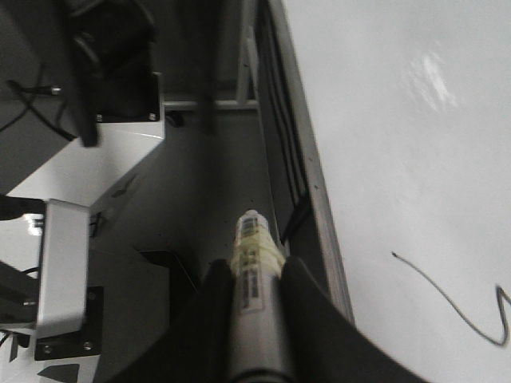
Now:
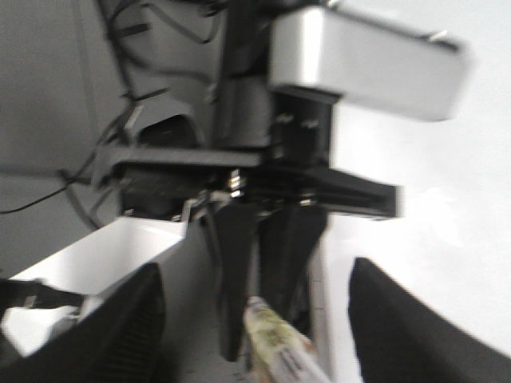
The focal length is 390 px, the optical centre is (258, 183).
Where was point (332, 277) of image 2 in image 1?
[322, 154]
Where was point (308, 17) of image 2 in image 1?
moved
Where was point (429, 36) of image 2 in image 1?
moved
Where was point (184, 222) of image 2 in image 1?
[162, 121]
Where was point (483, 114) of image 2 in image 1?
out of view
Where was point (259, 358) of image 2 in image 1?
moved
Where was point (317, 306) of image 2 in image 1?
[309, 185]
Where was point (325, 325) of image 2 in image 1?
[318, 203]
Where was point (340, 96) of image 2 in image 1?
moved
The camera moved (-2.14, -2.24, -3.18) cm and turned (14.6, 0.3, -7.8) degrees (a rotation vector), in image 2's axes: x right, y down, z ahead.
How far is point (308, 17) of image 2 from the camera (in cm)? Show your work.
In image 1: it moved, so can't triangulate
Estimated depth ≈ 13.4 cm
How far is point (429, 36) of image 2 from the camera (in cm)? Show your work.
In image 1: it moved, so can't triangulate
Estimated depth ≈ 14.1 cm
